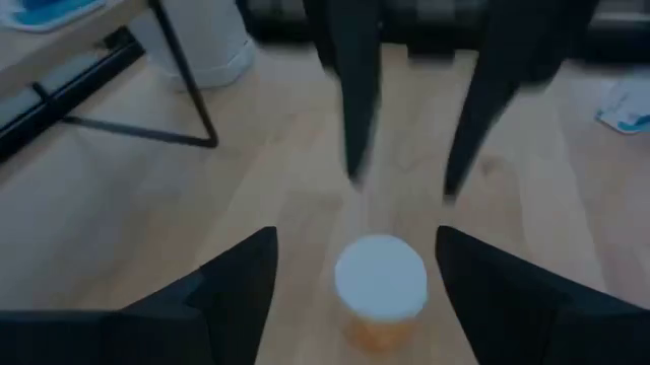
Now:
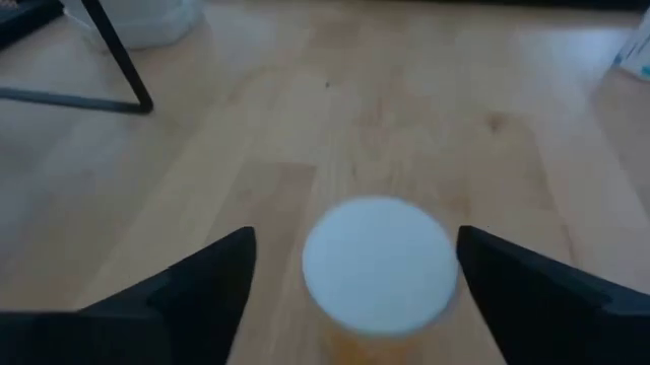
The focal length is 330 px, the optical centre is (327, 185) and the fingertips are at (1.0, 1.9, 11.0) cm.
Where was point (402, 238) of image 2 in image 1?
[395, 267]
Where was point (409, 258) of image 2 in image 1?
[398, 279]
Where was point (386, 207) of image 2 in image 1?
[389, 245]
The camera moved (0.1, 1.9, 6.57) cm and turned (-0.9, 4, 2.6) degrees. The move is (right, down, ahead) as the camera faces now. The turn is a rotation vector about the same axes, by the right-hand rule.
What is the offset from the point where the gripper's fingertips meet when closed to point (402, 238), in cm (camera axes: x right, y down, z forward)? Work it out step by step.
Same point in image 1: (395, 267)
Lens distortion: small
Without the rotation = (395, 267) rotated by (0.9, -4, -2.6) degrees = (375, 258)
Parallax in x = 375 - 402 = -27 px
Pixels from centre = 375 - 327 = 48 px
Depth = (focal length * move right - pixels from centre * move ahead) / parallax = (330 * 0.1 - 48 * 6.57) / (-27) = (33 - 315.36) / (-27) = -282.36 / (-27) = 10.5 cm
Right of the camera = (x - centre x) * depth / focal length = (402 - 327) * 10.5 / 330 = 2.4 cm
Down from the camera = (y - centre y) * depth / focal length = (238 - 185) * 10.5 / 330 = 1.7 cm
From the fingertips = (right, down, depth) - fingertips = (2.4, 1.7, 10.5) - (1.0, 1.9, 11.0) = (1.4, -0.2, -0.5) cm
Between the fingers? yes
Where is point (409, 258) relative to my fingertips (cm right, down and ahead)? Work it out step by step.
Same point in image 1: (398, 279)
Lens distortion: small
Without the rotation = (398, 279) rotated by (0.9, -4, -2.6) degrees = (378, 270)
Parallax in x = 378 - 409 = -31 px
Pixels from centre = 378 - 327 = 51 px
Depth = (focal length * move right - pixels from centre * move ahead) / parallax = (330 * 0.1 - 51 * 6.57) / (-31) = (33 - 335.07) / (-31) = -302.07 / (-31) = 9.7 cm
Right of the camera = (x - centre x) * depth / focal length = (409 - 327) * 9.7 / 330 = 2.4 cm
Down from the camera = (y - centre y) * depth / focal length = (258 - 185) * 9.7 / 330 = 2.1 cm
From the fingertips = (right, down, depth) - fingertips = (2.4, 2.1, 9.7) - (1.0, 1.9, 11.0) = (1.4, 0.2, -1.3) cm
Between the fingers? yes
